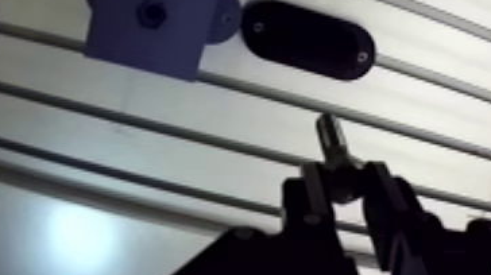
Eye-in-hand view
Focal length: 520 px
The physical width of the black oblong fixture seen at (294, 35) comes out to 4.3 centimeters.
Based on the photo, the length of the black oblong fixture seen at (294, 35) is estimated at 10.4 centimeters.
